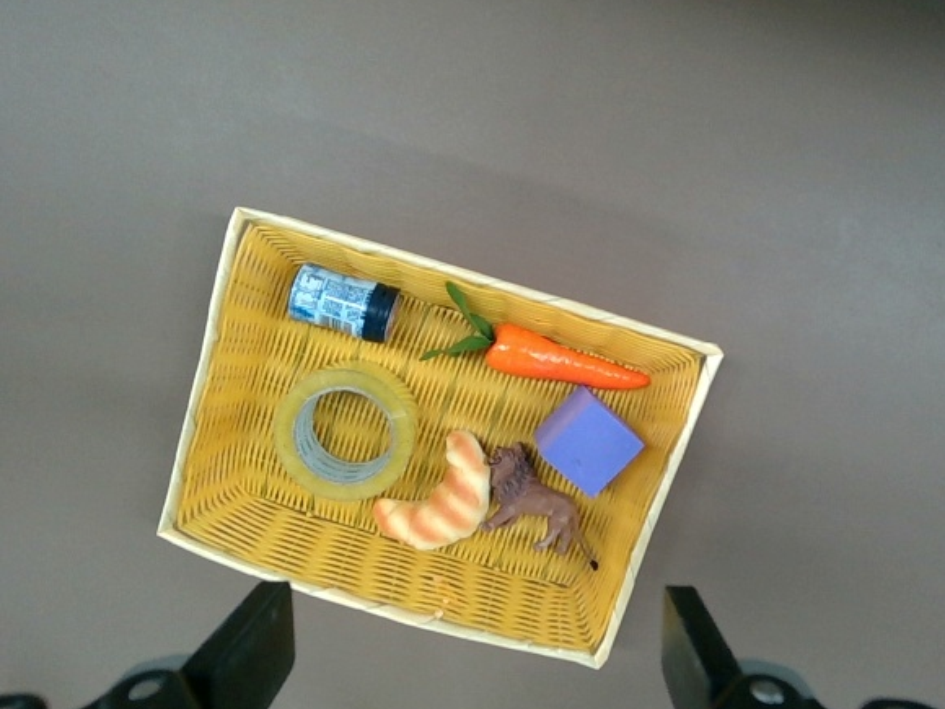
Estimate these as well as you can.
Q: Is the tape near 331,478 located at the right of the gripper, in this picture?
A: No.
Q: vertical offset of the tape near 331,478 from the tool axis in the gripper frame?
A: 70 millimeters down.
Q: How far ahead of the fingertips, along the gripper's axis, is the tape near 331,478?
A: 353 millimeters.
